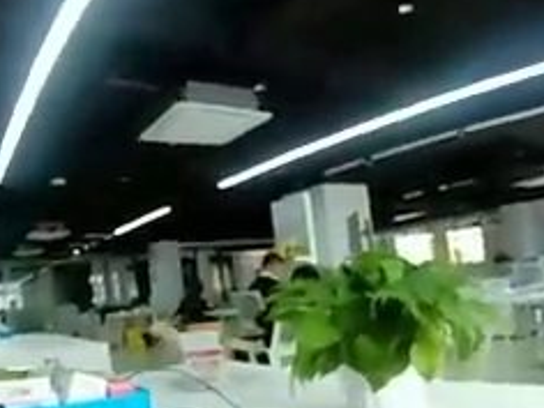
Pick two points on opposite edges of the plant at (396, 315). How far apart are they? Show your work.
True size ~ 28.9 cm
Endpoints: (293, 354), (466, 289)
Size in the image = sqrt((466 - 293)**2 + (354 - 289)**2) = 185 px
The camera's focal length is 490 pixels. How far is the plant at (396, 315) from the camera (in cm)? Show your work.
Depth = focal length * true size / size in the image = 490 * 28.9 / 185 = 76.5 cm
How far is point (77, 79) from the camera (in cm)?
328.5
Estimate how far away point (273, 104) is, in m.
4.175
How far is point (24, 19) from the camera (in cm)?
238.3
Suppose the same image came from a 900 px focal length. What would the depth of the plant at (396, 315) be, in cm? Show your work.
Depth = focal length * true size / size in the image = 900 * 28.9 / 185 = 140.6 cm
